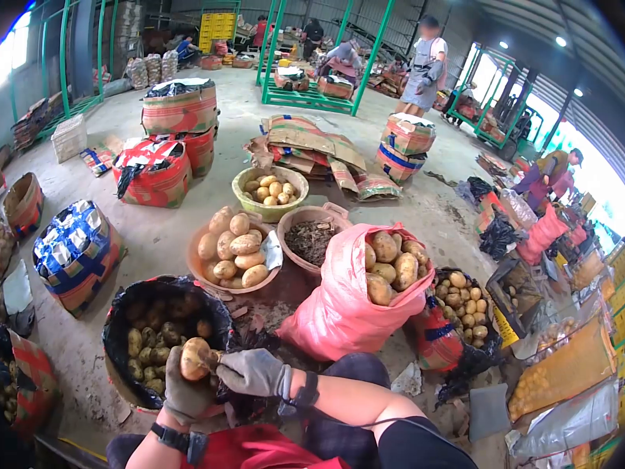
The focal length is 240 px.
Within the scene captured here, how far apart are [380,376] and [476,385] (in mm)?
946

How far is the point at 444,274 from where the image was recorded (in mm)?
1023

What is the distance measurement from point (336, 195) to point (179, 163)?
0.98m

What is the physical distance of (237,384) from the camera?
0.33 m

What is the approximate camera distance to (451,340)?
752mm

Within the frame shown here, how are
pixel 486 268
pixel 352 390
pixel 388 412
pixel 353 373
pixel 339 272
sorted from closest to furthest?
pixel 388 412 → pixel 352 390 → pixel 353 373 → pixel 339 272 → pixel 486 268

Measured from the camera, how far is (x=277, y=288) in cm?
99.2

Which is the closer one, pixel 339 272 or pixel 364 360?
pixel 364 360

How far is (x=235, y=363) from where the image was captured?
13.79 inches

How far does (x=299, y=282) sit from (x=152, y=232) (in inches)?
32.84

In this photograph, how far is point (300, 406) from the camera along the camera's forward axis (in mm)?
352

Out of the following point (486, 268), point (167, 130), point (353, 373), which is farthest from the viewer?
point (486, 268)

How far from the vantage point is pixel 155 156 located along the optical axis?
102.4 cm

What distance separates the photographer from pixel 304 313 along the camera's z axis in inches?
33.14

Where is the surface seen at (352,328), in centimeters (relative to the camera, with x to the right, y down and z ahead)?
(11.5, 26.5, 63.7)

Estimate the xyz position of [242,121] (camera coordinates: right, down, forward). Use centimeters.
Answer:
(-66.7, -109.6, 207.5)

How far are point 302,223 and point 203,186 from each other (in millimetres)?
681

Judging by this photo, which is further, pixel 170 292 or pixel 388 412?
pixel 170 292

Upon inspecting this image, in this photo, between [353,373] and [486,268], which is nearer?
[353,373]

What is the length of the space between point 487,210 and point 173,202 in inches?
92.13

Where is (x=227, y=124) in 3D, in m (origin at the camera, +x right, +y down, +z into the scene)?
(-0.796, -1.052, 2.007)

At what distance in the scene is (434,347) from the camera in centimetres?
82.0

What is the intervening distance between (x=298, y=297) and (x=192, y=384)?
0.67 m
